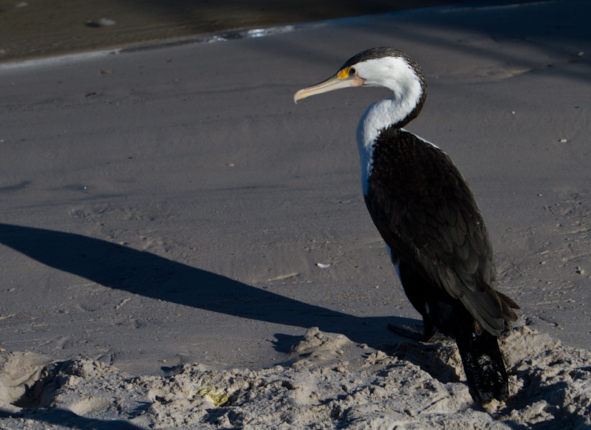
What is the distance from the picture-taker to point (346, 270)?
332 inches

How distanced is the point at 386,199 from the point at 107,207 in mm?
3860

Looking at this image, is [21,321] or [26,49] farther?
[26,49]

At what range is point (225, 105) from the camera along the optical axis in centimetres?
1343

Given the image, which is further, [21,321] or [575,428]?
[21,321]

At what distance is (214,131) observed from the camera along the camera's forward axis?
40.3ft

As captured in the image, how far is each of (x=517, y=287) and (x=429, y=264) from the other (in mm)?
1805

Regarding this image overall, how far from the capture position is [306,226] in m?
9.37

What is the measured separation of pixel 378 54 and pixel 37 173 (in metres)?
4.81

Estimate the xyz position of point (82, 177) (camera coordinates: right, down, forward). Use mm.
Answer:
(-1831, -320, 10945)

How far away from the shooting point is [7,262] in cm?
871

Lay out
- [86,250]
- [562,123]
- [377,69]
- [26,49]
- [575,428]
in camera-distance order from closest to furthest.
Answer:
[575,428], [377,69], [86,250], [562,123], [26,49]

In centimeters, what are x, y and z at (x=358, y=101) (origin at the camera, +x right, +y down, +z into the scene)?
(66, -118, 1329)

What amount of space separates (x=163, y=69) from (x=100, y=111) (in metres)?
2.40

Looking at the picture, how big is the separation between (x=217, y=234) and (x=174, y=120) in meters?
3.78

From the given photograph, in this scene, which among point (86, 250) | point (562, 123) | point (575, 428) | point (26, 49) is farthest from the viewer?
point (26, 49)

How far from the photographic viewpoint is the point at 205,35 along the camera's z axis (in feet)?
61.9

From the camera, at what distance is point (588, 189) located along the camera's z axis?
9.83 meters

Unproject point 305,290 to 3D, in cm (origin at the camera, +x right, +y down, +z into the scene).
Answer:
(6, 48, 807)

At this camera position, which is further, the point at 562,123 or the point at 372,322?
the point at 562,123

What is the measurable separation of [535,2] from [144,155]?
9.16 metres

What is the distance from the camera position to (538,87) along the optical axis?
1334 cm

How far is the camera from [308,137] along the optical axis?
12.0m
